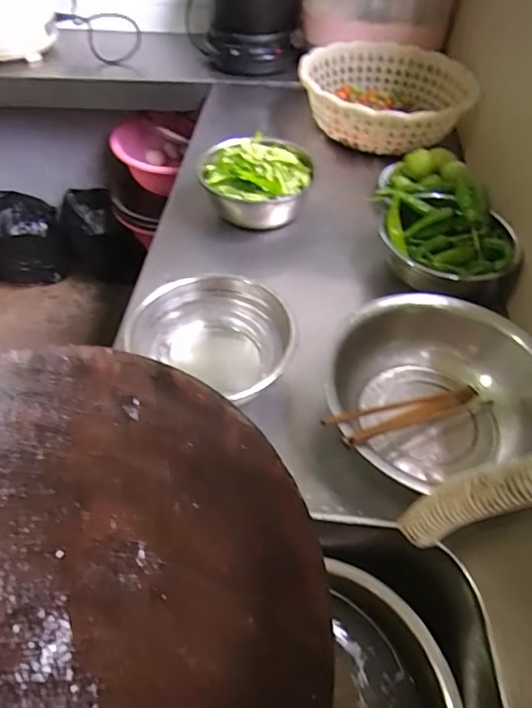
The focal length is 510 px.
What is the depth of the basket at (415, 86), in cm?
101.7
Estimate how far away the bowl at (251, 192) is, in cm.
83.1
